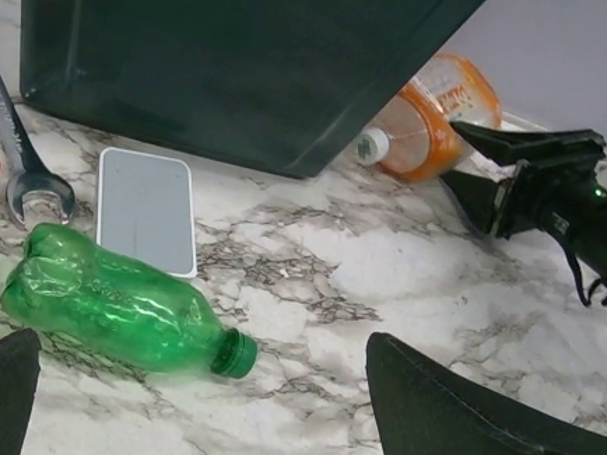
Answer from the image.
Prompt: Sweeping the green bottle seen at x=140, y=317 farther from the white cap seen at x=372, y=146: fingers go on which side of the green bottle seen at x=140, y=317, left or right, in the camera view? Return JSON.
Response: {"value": "right"}

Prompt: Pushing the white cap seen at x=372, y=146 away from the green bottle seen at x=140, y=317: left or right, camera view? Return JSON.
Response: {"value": "right"}

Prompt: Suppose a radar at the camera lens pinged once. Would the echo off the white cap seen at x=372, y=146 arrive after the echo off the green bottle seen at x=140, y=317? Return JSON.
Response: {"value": "yes"}

